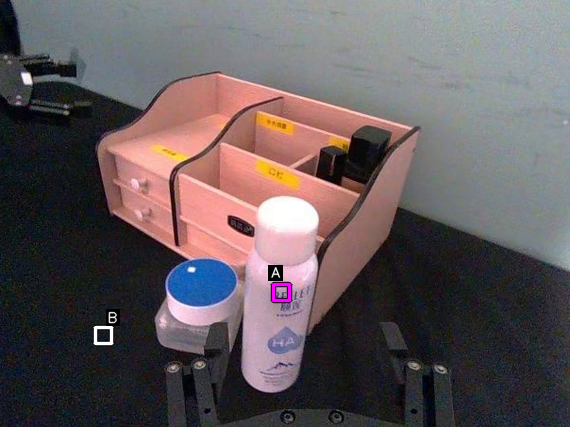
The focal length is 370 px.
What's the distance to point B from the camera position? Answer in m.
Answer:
Measured from the camera, point B is 0.30 m away.
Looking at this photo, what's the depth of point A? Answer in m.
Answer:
The distance from the camera to point A is 0.21 m.
